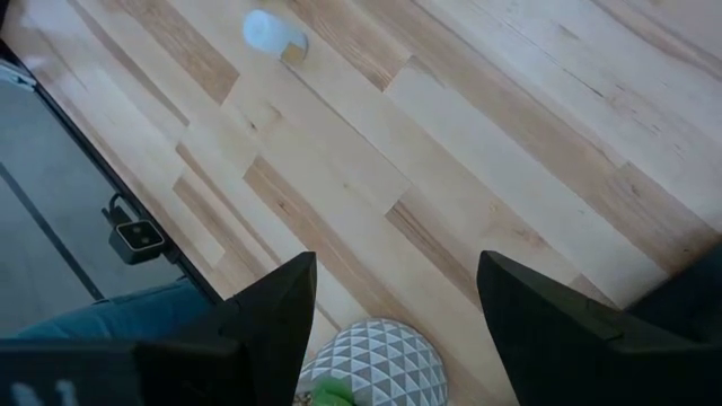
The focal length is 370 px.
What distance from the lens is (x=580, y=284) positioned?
1.002 ft

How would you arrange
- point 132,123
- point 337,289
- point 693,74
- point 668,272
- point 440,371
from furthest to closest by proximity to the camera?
point 132,123
point 337,289
point 440,371
point 668,272
point 693,74

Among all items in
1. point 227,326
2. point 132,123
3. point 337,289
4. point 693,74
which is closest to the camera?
point 227,326

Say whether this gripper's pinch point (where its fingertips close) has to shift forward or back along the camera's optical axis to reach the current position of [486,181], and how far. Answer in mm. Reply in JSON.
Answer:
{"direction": "forward", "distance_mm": 214}

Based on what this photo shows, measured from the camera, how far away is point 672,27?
0.261 metres

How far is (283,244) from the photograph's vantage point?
1.356 feet

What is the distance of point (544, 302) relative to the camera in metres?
0.073

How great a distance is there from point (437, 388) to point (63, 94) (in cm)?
63.2

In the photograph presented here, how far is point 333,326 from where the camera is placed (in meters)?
0.403

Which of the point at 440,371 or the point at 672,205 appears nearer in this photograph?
the point at 672,205

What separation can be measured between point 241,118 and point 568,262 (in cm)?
35.9

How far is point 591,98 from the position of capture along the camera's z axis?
285 mm

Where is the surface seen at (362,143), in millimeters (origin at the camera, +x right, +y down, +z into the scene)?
(-3, -62, 362)

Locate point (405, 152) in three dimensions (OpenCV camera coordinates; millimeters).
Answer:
(38, -50, 347)

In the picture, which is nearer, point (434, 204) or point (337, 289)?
point (434, 204)

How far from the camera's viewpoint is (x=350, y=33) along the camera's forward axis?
352 millimetres

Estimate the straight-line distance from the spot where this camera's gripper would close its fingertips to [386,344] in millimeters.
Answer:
235

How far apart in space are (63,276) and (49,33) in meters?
2.011

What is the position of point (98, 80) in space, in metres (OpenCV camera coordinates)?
(-0.365, -0.171, 0.494)

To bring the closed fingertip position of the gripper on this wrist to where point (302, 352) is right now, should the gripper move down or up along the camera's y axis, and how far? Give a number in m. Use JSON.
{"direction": "down", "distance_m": 0.018}

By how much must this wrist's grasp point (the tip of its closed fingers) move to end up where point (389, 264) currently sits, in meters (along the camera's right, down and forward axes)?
(0.014, 0.040, 0.259)

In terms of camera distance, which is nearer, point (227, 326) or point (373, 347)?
point (227, 326)

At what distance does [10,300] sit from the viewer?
7.369 feet

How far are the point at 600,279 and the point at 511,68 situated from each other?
190 mm

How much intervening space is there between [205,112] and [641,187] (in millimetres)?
441

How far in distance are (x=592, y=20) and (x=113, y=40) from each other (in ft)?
1.795

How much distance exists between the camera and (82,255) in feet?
6.007
